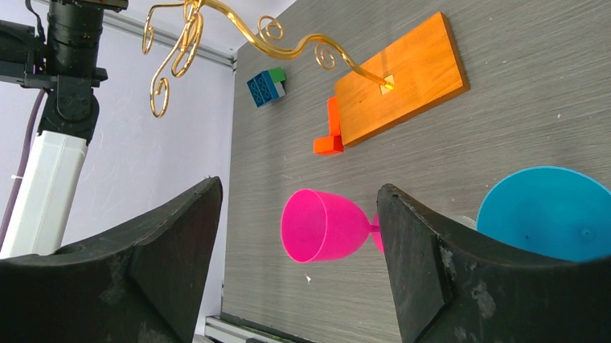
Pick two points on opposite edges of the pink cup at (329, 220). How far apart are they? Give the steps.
Actual span ≈ 7.3 cm
Endpoints: (326, 193), (334, 259)
Span in the image = √((334 − 326)² + (259 − 193)²) = 66 px
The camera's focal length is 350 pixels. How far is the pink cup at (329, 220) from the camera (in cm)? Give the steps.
Depth = focal length × actual span ÷ span in the image = 350 × 7.3 ÷ 66 = 38.7 cm
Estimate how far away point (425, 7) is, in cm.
51.4
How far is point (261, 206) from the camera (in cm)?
77.0
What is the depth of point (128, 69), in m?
0.884
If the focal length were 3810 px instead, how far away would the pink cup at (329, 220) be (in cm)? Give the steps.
Depth = focal length × actual span ÷ span in the image = 3810 × 7.3 ÷ 66 = 421.4 cm
